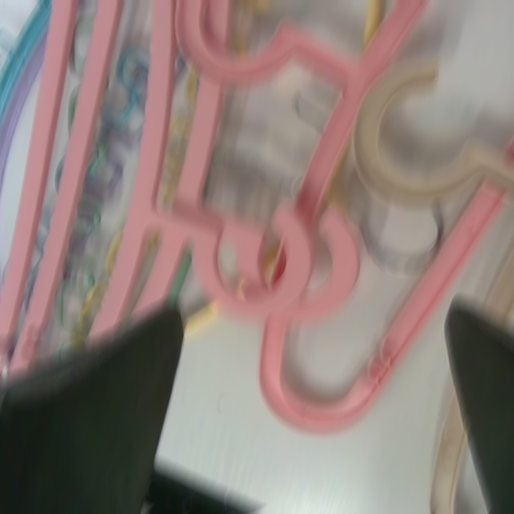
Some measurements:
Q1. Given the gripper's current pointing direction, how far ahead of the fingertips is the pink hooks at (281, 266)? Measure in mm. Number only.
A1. 92

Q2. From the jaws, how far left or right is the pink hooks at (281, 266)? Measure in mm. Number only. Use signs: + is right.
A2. -22

